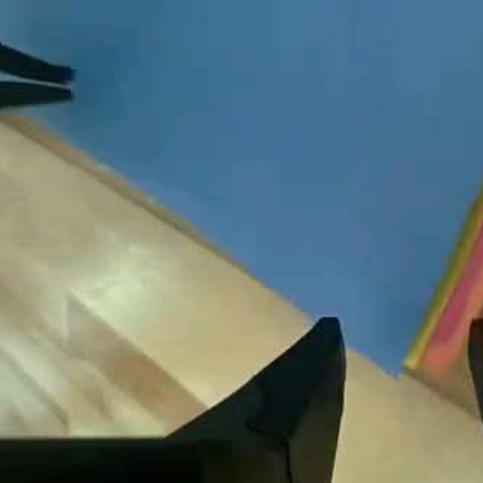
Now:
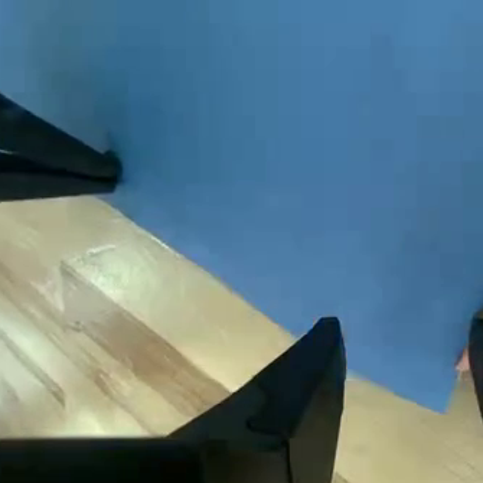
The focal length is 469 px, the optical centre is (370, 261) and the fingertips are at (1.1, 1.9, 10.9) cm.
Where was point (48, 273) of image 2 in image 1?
[56, 305]
